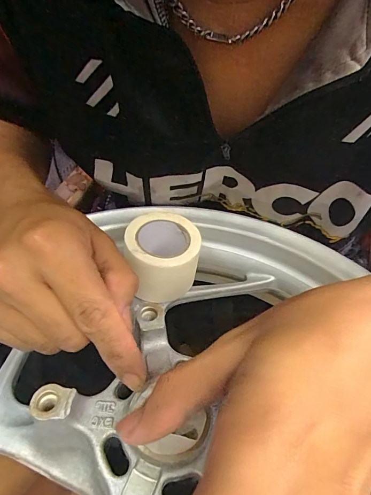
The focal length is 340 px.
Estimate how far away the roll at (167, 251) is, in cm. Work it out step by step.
Endpoints: (162, 211), (162, 303)
Actual size ≈ 7.7 cm
Apparent size = 303 - 211 = 92 px
Depth = focal length × actual size / apparent size = 340 × 7.7 / 92 = 28.5 cm
